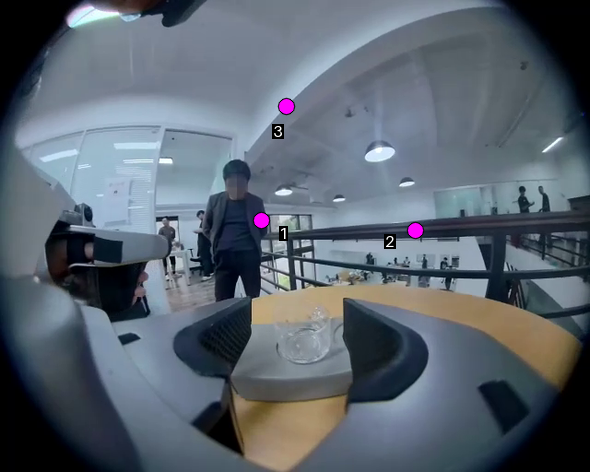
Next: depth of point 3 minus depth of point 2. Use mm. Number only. 496
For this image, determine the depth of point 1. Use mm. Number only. 1065
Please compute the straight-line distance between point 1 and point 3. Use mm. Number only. 1054
